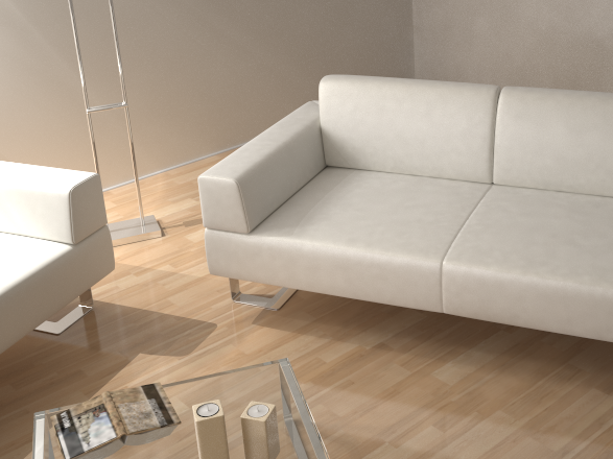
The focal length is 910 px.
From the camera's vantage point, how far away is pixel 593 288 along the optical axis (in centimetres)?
270

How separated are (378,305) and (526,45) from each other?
2259 millimetres

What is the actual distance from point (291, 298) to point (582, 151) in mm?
1211

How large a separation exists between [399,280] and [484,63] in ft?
8.80

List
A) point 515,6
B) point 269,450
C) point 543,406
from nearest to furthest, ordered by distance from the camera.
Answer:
point 269,450, point 543,406, point 515,6

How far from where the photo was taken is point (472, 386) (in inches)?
115

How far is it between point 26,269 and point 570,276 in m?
1.73

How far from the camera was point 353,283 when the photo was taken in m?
3.07

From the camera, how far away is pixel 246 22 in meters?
4.86

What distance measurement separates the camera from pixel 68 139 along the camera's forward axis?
443 centimetres

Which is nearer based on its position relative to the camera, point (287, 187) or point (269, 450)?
point (269, 450)

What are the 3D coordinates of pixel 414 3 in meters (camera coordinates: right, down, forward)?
(0.67, -1.41, 5.58)

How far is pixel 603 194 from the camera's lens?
10.5 ft

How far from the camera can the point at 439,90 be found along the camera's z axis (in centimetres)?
339

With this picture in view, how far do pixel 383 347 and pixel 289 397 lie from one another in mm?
704

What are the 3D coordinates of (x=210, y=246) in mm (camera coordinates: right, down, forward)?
(-336, 57, 3287)

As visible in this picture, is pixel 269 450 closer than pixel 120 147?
Yes

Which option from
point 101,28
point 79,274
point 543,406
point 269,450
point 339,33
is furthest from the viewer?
point 339,33

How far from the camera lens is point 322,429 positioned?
2815 mm

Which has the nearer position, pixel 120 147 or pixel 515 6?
pixel 120 147

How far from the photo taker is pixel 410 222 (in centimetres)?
312

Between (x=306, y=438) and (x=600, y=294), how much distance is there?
3.21ft

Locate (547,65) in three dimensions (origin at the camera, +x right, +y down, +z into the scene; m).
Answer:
(1.34, -0.91, 4.93)
